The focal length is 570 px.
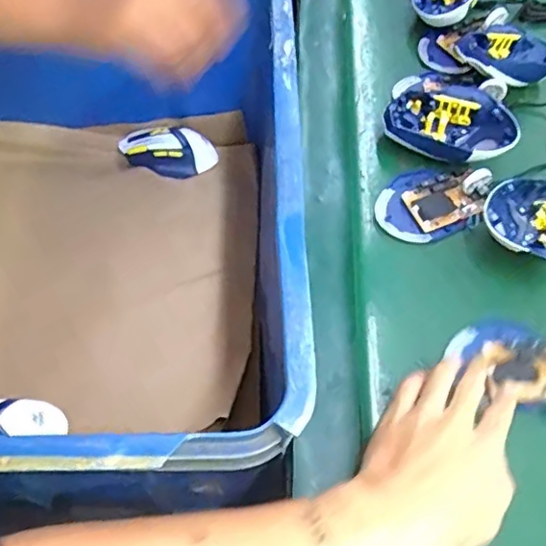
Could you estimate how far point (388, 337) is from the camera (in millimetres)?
459

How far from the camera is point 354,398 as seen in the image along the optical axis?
43.3 centimetres

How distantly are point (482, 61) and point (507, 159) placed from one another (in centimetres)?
10.1

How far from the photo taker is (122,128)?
2.439 ft

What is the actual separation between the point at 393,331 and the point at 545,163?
0.246 metres

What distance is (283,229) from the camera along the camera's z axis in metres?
0.429

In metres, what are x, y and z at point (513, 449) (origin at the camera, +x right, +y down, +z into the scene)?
(0.179, 0.131, 0.425)

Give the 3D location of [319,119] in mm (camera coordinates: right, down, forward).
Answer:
(46, -152, 567)

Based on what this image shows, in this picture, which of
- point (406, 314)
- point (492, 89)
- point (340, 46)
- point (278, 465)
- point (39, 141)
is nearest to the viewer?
point (278, 465)

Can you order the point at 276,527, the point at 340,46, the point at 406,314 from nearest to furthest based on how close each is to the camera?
1. the point at 276,527
2. the point at 406,314
3. the point at 340,46

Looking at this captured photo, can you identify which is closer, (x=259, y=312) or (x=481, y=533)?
(x=481, y=533)

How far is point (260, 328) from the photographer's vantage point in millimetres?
596

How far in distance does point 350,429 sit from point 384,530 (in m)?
0.101

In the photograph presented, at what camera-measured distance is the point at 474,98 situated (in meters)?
0.539

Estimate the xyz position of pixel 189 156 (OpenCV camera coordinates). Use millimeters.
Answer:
(-102, -144, 706)

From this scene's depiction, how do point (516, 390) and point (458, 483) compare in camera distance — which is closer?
point (458, 483)

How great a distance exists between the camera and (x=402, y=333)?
46.3 centimetres

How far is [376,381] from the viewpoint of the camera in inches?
17.33

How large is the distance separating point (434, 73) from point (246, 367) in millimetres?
366

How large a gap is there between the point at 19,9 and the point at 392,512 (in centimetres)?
56.3

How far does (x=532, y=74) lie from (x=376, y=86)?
0.155m

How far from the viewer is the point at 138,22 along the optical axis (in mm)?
398
